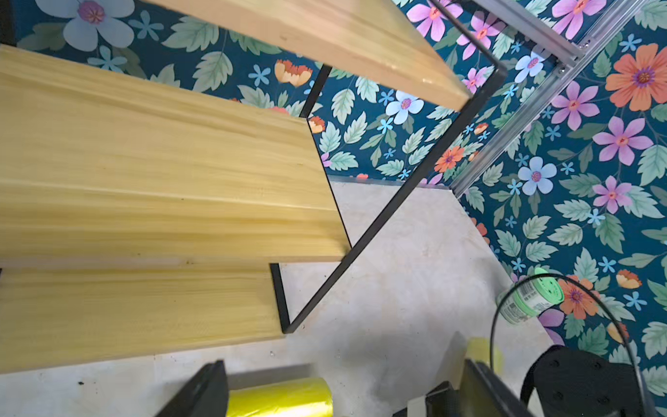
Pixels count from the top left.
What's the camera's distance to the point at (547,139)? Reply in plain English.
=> I'd say 0.765 m.
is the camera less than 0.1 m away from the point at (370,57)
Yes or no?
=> no
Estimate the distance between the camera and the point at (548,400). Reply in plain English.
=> Approximately 0.230 m.
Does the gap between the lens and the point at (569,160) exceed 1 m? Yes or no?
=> no
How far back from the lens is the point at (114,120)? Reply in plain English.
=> That's 0.291 m.
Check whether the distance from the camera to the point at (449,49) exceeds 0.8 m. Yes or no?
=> no
